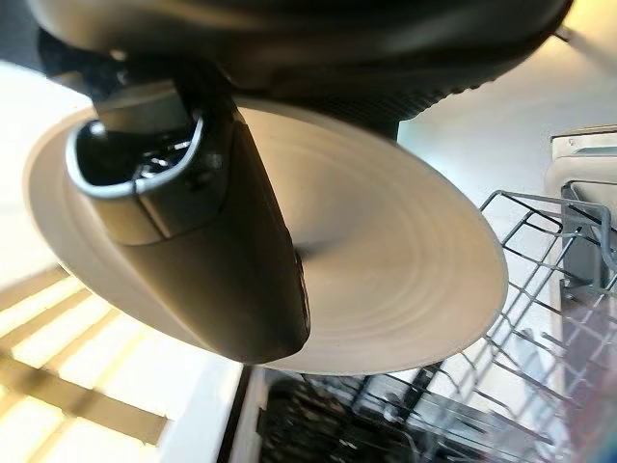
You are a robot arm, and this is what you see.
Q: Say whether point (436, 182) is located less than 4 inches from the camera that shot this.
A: Yes
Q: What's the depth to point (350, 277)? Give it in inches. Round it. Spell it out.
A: Six inches
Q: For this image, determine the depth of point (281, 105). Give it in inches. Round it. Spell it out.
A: Three inches
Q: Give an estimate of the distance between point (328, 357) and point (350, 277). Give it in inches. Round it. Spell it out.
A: Three inches
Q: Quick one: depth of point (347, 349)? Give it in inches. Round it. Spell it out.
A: Seven inches
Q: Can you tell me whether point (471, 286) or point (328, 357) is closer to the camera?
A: Point (471, 286)
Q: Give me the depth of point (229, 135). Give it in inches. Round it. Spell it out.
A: Two inches
